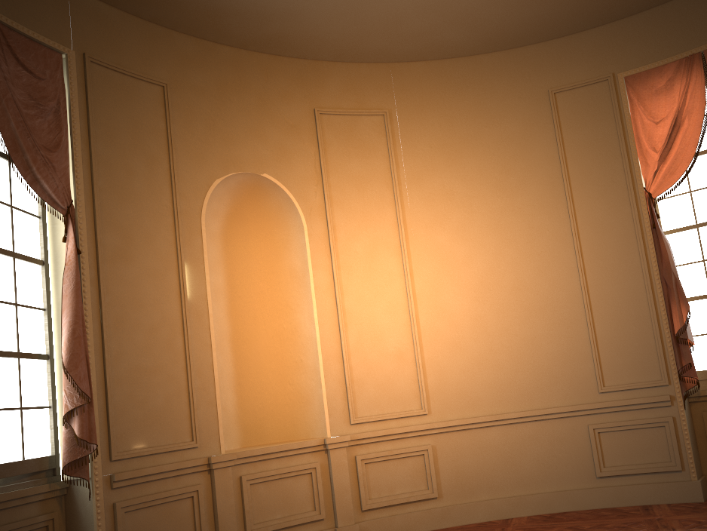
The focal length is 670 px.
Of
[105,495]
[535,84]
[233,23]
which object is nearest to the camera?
[105,495]

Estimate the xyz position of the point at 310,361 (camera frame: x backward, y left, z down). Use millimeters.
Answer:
(-5683, 370, 821)

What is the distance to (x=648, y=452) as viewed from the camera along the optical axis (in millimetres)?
5521

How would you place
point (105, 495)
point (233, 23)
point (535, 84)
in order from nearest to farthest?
point (105, 495) < point (233, 23) < point (535, 84)

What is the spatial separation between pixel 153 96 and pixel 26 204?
4.43 feet

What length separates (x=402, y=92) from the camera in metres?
6.39

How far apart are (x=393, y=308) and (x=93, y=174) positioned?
2667 millimetres

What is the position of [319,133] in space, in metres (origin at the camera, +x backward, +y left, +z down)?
(-6.06, 0.30, -1.17)

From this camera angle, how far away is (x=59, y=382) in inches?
173

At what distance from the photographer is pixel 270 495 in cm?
510

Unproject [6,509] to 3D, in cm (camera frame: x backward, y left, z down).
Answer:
(-384, 200, 140)

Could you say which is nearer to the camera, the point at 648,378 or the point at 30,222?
the point at 30,222

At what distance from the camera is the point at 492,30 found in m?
6.08

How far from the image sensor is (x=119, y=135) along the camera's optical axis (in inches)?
194

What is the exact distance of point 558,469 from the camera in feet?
18.7

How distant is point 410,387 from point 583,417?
5.05 ft

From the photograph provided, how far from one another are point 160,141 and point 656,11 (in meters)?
4.41

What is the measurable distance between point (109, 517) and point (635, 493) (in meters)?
4.14

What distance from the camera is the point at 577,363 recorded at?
5.81 meters

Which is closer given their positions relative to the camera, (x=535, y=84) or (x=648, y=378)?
(x=648, y=378)

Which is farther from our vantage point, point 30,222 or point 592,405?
point 592,405

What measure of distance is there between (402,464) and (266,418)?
1.23 meters

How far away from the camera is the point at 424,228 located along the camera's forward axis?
6.13 m
